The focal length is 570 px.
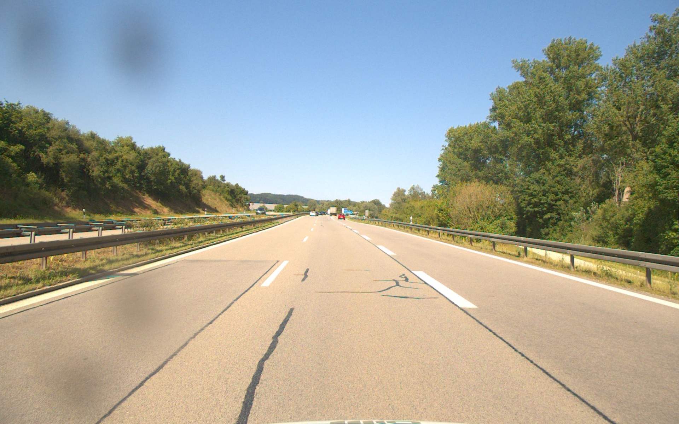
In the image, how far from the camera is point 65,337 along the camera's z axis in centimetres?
695

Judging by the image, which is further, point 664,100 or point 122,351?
point 664,100

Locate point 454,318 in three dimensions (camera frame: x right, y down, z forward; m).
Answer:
(1.61, 1.55, 8.39)

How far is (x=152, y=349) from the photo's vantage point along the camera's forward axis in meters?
6.34

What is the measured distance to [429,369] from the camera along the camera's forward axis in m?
5.63

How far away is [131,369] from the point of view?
5.56 m

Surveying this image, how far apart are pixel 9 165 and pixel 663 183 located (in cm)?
5251

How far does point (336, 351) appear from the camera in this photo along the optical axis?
6.37 metres

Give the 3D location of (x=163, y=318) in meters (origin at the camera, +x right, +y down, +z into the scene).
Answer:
(-2.59, 1.49, 8.13)

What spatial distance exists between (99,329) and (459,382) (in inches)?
189

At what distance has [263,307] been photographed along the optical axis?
9162 millimetres

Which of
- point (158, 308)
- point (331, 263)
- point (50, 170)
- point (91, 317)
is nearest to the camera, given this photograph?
point (91, 317)

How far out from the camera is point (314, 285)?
39.5 ft

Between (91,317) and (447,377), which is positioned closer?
(447,377)

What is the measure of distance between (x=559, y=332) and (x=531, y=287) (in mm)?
4852

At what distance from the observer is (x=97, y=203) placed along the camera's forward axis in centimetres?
6131

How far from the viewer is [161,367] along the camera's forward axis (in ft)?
18.5

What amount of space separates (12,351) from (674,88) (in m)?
83.5

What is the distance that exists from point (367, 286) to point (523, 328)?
4812 millimetres

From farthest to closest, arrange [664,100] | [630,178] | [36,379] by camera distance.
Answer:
[664,100], [630,178], [36,379]

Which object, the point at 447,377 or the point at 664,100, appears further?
the point at 664,100

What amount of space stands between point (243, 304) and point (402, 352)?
384 cm

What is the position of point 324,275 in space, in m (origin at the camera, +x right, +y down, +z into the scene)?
(-0.50, 1.56, 13.94)
